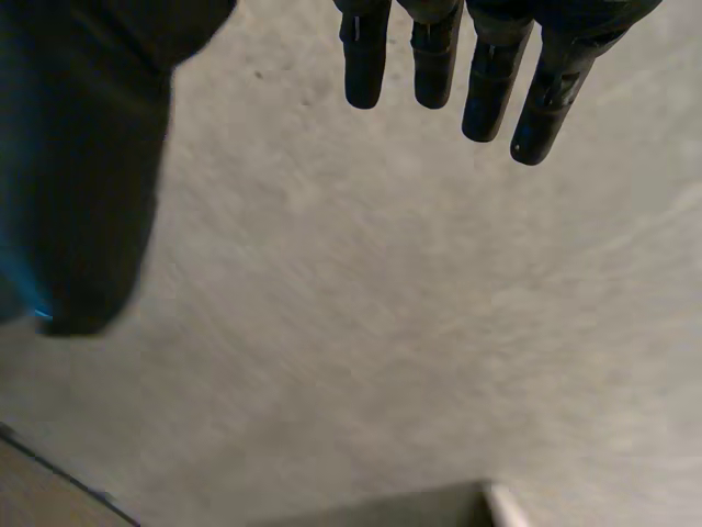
[request] In terms of distance to the camera, which is greater: the surface at (449, 456) or the surface at (675, 198)?
Options: the surface at (449, 456) | the surface at (675, 198)
[reply] the surface at (449, 456)
[request] How far is the surface at (650, 389) from me, looking through this camera?
Options: 35.0 inches | 247.3 inches | 128.9 inches | 67.2 inches
[reply] 35.0 inches
[request] Of the surface at (410, 313) and the surface at (620, 52), which has the smaller depth?
Options: the surface at (410, 313) | the surface at (620, 52)
[reply] the surface at (620, 52)
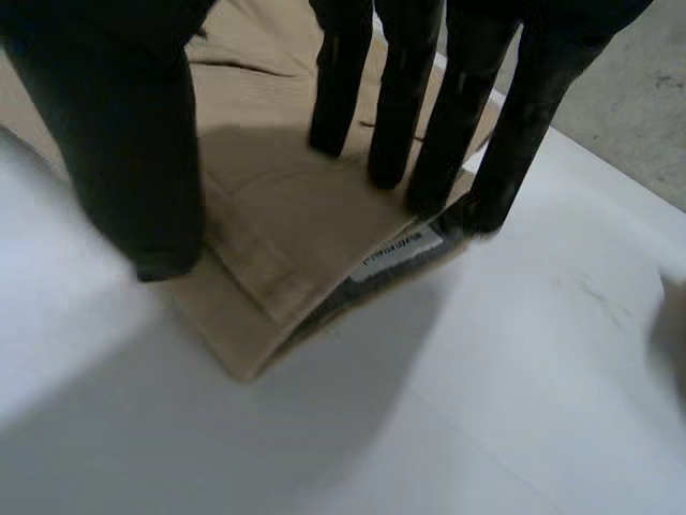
[request] In terms of distance to the camera, which is greater: the surface at (527, 337) or the surface at (327, 427)?
Options: the surface at (527, 337) | the surface at (327, 427)
[reply] the surface at (527, 337)
[request] How far is the surface at (147, 390) from me, looking through this camera?
Options: 6.5 inches | 4.4 inches
[reply] 4.4 inches
[request] Of the surface at (639, 466) and the surface at (615, 196), which has the smaller depth?
Options: the surface at (615, 196) | the surface at (639, 466)
[reply] the surface at (639, 466)
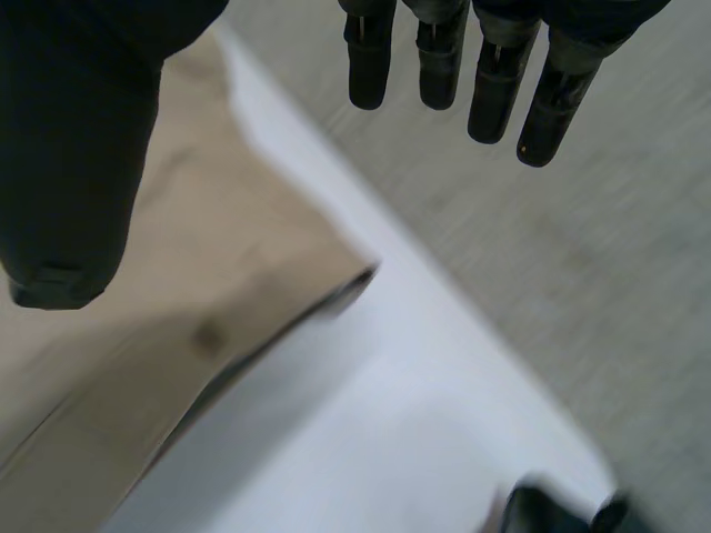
[request] In terms of distance to the camera, which is greater: the surface at (460, 327) or the surface at (498, 514)?
Options: the surface at (460, 327) | the surface at (498, 514)
[reply] the surface at (460, 327)
[request] How far is the surface at (406, 514) from me, looking through this camera?
Options: 21.3 inches | 11.6 inches
[reply] 11.6 inches
[request] Of the surface at (484, 305) and the surface at (154, 491), which has the smaller depth?
Options: the surface at (154, 491) | the surface at (484, 305)
[reply] the surface at (154, 491)
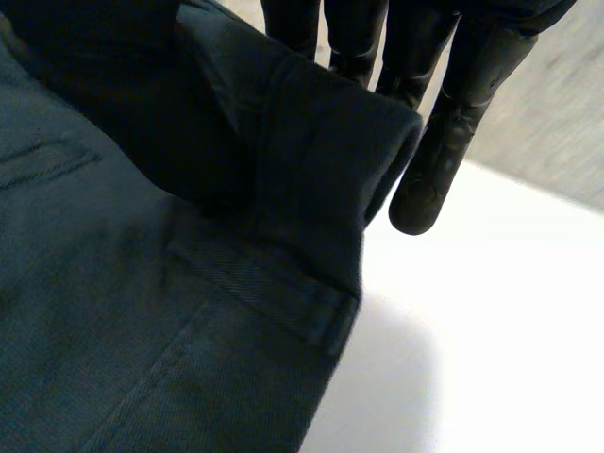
[request] In terms of distance to the camera, which is greater: the surface at (579, 262) or the surface at (483, 177)?
Options: the surface at (483, 177) | the surface at (579, 262)
[reply] the surface at (483, 177)
[request] How far is the surface at (535, 174) from me, looking through this camera?
Options: 47.9 inches | 30.0 inches | 18.8 inches
[reply] 18.8 inches
[request] Of the surface at (455, 267) and the surface at (457, 224), which has the smaller depth?
Options: the surface at (455, 267) | the surface at (457, 224)
[reply] the surface at (455, 267)
